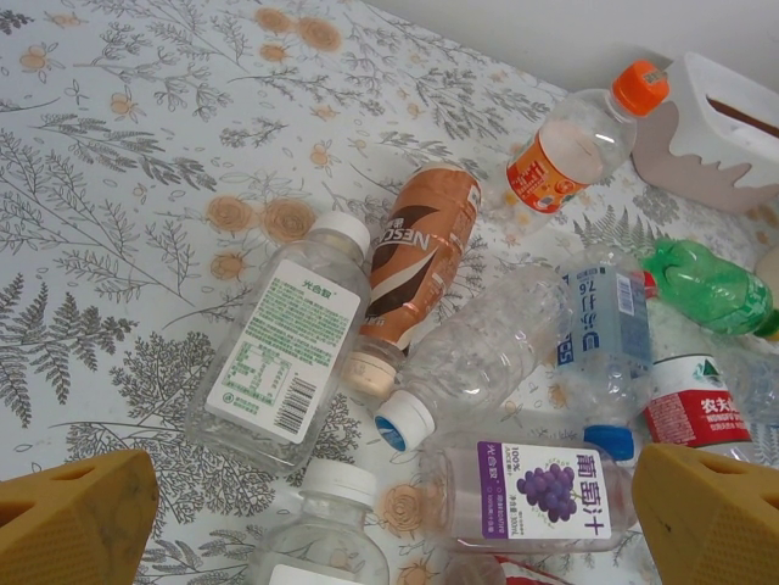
Prompt: Sweeping sideways from the photo's centre, which direction gets you to the edge without ever passing the white-labelled bottle at column 261, row 402, left or right?
Response: right

Prompt: Would a small rightward shift of the gripper, as seen by the wrist camera, take it toward or away from the white-labelled bottle at column 261, row 402?
Response: away from

